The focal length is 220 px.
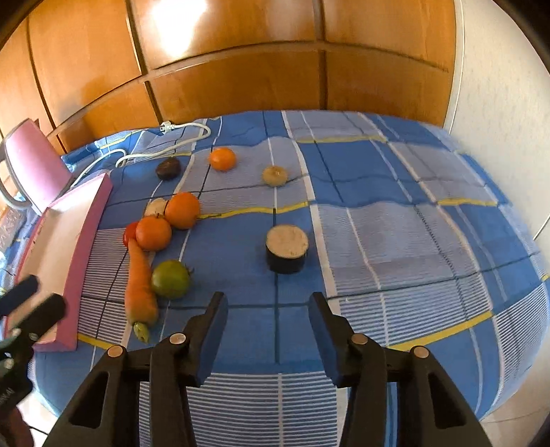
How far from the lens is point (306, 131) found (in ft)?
1.16

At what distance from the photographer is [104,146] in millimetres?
420

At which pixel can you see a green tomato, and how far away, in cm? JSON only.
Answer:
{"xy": [170, 278], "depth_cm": 15.1}

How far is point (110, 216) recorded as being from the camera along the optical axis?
0.818 ft

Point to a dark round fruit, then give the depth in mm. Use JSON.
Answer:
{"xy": [168, 168], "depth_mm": 285}

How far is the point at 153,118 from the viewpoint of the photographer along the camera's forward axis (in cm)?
42.2

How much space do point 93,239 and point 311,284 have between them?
0.28 meters

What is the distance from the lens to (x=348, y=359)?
0.212 ft

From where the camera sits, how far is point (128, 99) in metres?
0.37

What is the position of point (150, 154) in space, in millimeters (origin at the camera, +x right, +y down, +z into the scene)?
(-209, -121, 313)

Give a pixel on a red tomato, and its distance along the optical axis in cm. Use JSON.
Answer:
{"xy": [131, 233], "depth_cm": 19.5}

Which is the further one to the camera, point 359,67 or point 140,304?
point 359,67

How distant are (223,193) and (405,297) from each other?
220 millimetres

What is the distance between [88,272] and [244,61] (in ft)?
1.51

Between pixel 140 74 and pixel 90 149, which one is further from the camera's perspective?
pixel 90 149

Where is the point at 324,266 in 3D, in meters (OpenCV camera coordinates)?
(0.041, 0.035, 0.172)

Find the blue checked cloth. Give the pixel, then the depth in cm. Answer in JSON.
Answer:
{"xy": [395, 239], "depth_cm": 18.7}

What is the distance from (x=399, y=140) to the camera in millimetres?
327

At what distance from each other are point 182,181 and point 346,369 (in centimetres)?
29.5

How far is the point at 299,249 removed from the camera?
6.37 inches

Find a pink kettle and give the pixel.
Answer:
[28,165]

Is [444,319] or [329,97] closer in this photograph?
[444,319]
